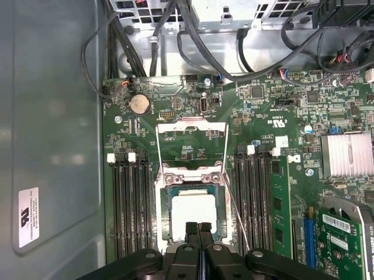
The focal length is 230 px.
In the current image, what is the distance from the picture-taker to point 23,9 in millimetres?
129

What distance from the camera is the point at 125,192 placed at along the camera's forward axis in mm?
234

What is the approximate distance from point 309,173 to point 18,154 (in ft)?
0.801

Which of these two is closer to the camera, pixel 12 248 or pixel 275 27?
pixel 12 248

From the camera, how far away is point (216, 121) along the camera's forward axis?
24.0 cm

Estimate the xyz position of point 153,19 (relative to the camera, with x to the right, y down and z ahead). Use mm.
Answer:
(-35, -132, 247)

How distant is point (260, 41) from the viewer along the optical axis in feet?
0.854

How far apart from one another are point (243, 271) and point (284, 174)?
0.451 feet

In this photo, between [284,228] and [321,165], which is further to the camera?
[321,165]

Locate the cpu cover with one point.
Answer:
(192, 125)

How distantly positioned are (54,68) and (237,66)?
180 millimetres

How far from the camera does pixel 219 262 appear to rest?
0.098 meters

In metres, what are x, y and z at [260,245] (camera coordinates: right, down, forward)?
(0.075, 0.103, 0.230)

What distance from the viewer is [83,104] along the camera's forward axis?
20.4cm

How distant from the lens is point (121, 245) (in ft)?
0.761

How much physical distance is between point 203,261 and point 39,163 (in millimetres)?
111

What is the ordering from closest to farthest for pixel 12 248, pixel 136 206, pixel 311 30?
pixel 12 248, pixel 136 206, pixel 311 30

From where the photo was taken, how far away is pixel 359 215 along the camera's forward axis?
0.167 metres
